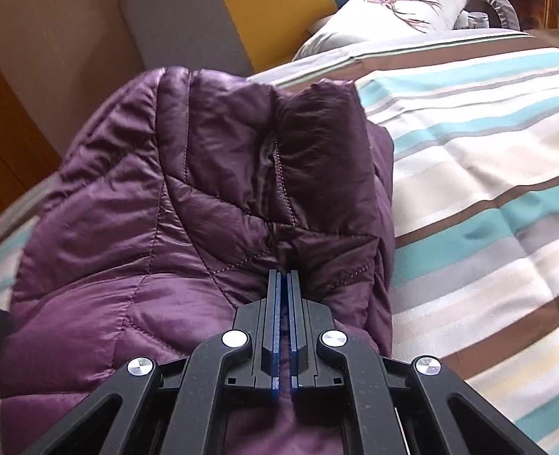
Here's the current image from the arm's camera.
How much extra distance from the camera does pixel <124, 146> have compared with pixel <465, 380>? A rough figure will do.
Close to 29 millimeters.
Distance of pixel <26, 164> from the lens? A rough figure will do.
That's 1201 millimeters.
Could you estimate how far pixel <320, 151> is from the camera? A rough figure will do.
That's 124 millimeters.
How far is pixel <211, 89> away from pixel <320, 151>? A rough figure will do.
That's roughly 72 millimeters.
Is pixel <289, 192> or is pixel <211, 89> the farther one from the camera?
I think pixel <211, 89>.
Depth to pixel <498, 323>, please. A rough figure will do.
Around 124 millimeters.
